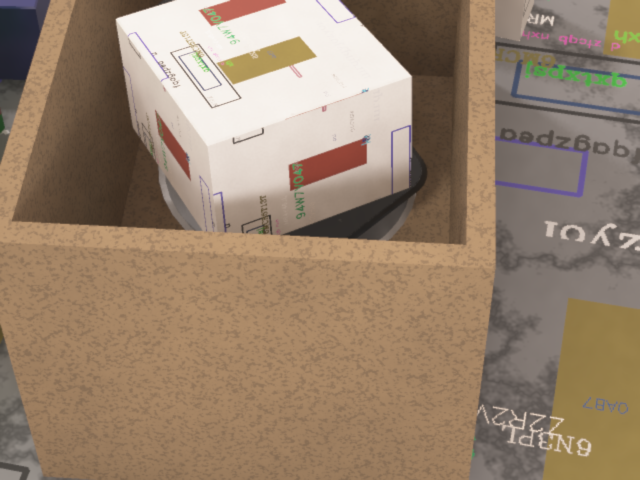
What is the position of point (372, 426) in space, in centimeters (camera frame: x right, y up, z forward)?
(2.3, -8.2, 64.3)

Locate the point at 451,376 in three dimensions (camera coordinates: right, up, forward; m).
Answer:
(0.055, -0.057, 0.611)

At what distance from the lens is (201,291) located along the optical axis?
0.58m

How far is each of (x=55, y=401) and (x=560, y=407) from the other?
0.25 metres

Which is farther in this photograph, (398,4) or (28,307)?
(398,4)

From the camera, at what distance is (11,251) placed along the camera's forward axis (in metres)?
0.57

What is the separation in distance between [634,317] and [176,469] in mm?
249

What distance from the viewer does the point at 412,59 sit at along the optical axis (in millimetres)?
864

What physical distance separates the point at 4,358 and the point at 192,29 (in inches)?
8.38

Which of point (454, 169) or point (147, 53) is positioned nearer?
point (147, 53)

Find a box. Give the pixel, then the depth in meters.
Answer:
(267, 109), 0.591 meters

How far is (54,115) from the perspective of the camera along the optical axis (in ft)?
2.08

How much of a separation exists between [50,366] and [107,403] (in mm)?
33

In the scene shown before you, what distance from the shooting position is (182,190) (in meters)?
0.64

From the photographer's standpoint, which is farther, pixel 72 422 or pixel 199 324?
pixel 72 422

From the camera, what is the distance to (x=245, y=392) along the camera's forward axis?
631mm

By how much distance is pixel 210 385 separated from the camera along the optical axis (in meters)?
0.63

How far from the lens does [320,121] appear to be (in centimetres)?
59.7
